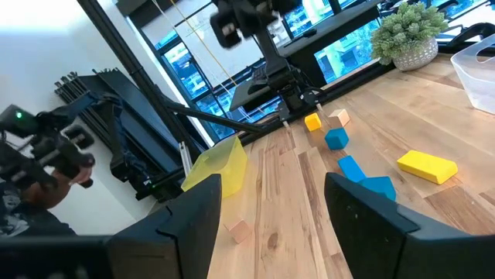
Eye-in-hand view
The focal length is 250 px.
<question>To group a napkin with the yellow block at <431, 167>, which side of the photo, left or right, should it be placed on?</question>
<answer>Right.</answer>
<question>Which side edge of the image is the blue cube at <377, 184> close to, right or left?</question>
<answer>Right.</answer>
